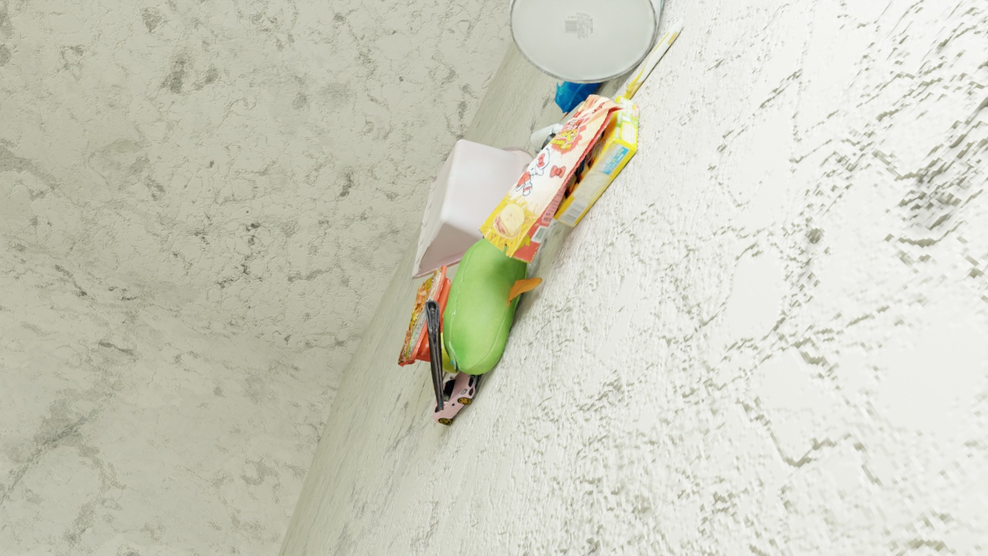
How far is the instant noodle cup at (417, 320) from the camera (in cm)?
119.5
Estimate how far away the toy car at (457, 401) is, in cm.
98.8
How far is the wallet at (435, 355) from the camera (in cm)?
95.0
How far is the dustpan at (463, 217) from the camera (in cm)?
124.5
